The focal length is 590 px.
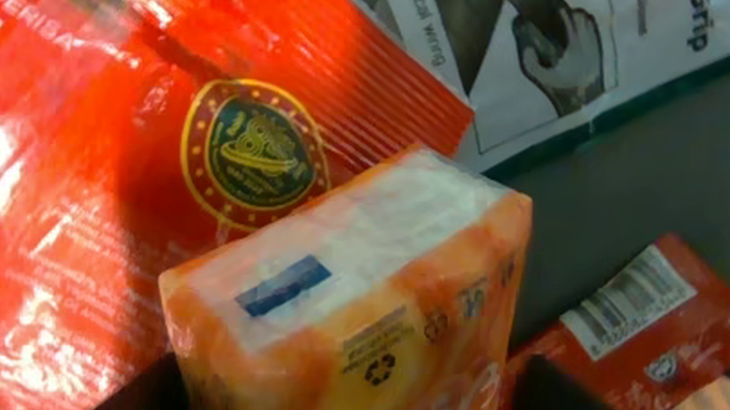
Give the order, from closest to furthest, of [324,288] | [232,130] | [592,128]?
[324,288], [232,130], [592,128]

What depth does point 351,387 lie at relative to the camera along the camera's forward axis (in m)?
0.072

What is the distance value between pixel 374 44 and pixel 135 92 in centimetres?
4.6

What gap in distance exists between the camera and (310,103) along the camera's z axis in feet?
0.350

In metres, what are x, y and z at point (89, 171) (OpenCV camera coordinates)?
(-0.042, -0.005, 0.088)

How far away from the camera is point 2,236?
85 millimetres

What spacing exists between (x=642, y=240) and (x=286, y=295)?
112 mm

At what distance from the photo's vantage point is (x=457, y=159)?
5.14 inches

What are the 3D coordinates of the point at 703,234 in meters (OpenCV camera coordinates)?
(0.088, 0.008, 0.154)

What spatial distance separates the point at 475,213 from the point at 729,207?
0.343 ft

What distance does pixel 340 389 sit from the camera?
0.072 meters

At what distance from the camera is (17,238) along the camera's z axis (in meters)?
0.086

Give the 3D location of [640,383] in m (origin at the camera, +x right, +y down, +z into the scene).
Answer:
(0.065, 0.042, 0.140)

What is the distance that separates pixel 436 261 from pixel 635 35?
8.8 centimetres

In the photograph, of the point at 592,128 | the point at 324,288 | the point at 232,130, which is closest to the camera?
the point at 324,288

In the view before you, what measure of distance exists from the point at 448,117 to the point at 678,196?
0.070 m

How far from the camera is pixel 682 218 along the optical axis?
0.152m

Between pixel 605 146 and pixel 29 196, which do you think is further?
pixel 605 146

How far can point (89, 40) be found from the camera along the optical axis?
8.6cm

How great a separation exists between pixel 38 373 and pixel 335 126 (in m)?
0.065

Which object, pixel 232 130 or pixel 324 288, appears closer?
pixel 324 288

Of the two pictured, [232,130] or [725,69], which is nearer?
[232,130]

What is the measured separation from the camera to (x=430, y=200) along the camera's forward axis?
8.8 cm
